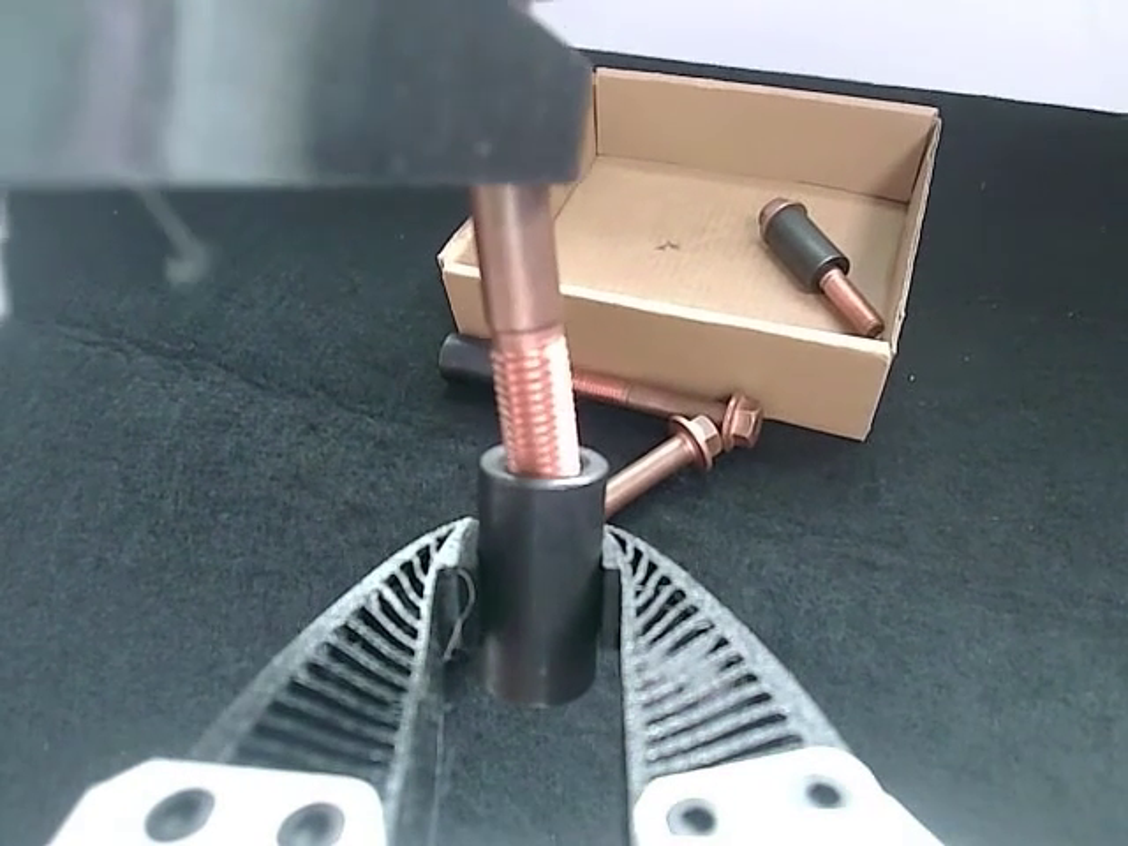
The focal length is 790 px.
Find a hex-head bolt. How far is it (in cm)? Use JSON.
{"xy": [794, 237], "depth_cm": 32.2}
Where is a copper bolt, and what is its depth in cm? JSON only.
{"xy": [515, 237], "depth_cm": 10.3}
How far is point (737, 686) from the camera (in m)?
0.10
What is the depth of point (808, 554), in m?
0.24
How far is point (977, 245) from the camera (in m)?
0.34
